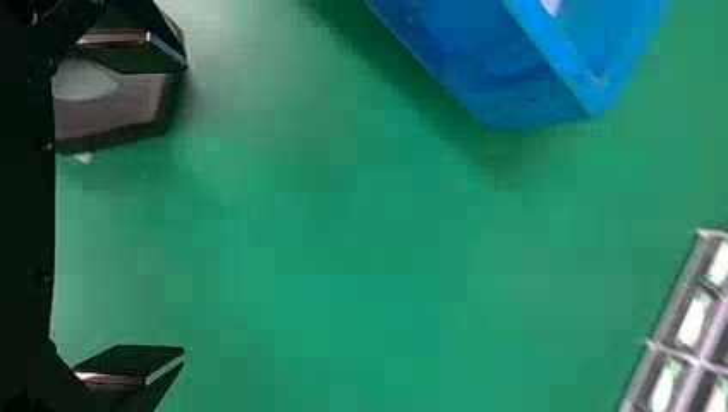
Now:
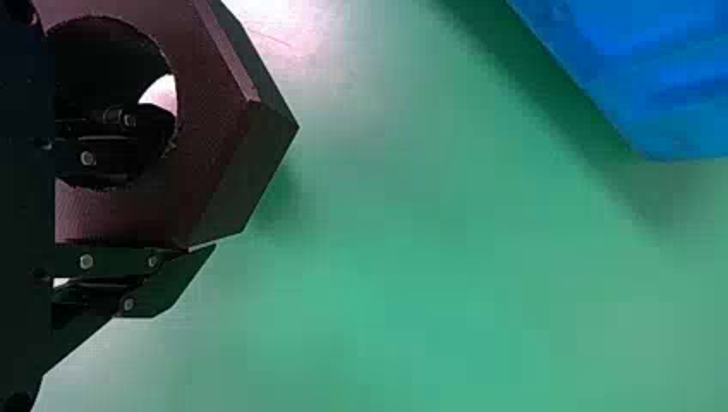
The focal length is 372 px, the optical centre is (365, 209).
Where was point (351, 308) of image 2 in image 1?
[259, 273]
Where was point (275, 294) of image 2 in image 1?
[188, 270]
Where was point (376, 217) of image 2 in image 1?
[273, 193]
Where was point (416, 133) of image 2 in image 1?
[300, 118]
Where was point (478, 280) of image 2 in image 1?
[365, 238]
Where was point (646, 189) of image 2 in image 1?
[490, 153]
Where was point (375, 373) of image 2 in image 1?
[286, 325]
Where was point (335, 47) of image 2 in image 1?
[219, 45]
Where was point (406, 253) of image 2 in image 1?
[302, 222]
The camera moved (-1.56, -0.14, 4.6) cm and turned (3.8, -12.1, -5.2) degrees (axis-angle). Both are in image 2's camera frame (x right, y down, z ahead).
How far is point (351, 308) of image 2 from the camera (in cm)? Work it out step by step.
Same point in image 1: (259, 273)
Lens distortion: small
With the camera's turn undone = (259, 273) rotated by (-3.8, 12.1, 5.2) degrees = (333, 290)
Shift in x = 333 − 351 = -18 px
Pixels from centre = 333 − 365 = -32 px
Depth = (focal length × move right − pixels from centre × move ahead) / shift = (372 × (-1.56) − (-32) × 4.6) / (-18) = (-580.32 − (-147.2)) / (-18) = -433.12 / (-18) = 24.1 cm
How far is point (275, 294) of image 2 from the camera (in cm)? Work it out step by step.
Same point in image 1: (188, 270)
Lens distortion: small
With the camera's turn undone = (188, 270) rotated by (-3.8, 12.1, 5.2) degrees = (270, 278)
Shift in y = 278 − 294 = -16 px
Pixels from centre = 278 − 209 = 69 px
Depth = (focal length × move down − pixels from centre × move ahead) / shift = (372 × (-0.14) − 69 × 4.6) / (-16) = (-52.08 − 317.4) / (-16) = -369.48 / (-16) = 23.1 cm
